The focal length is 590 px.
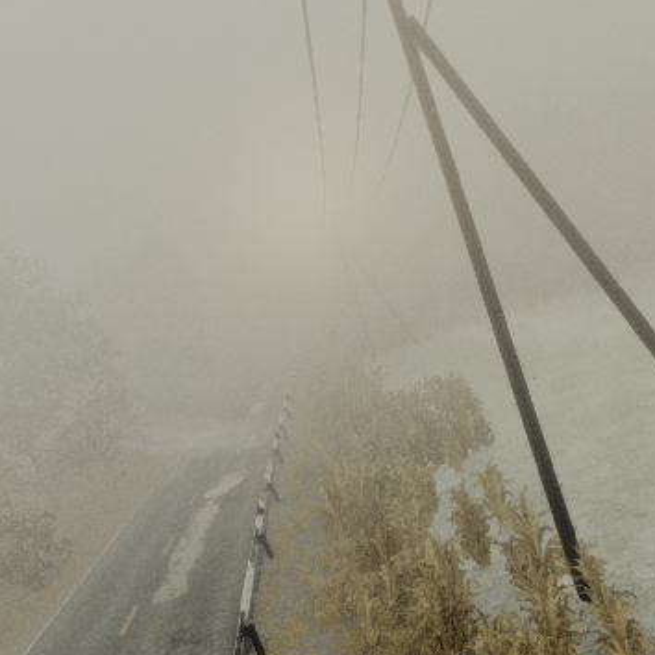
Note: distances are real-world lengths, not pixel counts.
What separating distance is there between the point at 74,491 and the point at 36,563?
18293 millimetres

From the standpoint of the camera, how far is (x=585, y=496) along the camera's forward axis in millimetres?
15351

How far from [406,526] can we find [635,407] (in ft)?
34.1

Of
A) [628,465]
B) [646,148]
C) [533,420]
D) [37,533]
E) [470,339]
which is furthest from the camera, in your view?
[646,148]

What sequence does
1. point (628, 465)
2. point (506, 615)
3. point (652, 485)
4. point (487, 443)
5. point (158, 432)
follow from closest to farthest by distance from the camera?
point (506, 615), point (652, 485), point (628, 465), point (487, 443), point (158, 432)

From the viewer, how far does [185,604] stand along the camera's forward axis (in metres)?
15.5

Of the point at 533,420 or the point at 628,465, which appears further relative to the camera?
the point at 628,465

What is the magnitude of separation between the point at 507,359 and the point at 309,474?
1513 cm

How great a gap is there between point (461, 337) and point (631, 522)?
1321 inches

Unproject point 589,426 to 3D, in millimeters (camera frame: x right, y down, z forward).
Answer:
(8588, 3406, 20167)

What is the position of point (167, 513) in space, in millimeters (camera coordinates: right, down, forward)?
(-7140, 8328, 25111)

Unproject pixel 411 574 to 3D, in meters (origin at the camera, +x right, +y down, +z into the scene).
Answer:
(1.73, 5.21, 12.13)

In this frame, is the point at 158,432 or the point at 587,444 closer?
the point at 587,444

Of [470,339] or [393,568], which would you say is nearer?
[393,568]

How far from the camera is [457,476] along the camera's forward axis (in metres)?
19.6

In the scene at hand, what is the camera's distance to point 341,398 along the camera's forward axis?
3152cm

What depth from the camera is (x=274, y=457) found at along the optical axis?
28.6 m

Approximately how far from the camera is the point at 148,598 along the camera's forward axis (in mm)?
16677
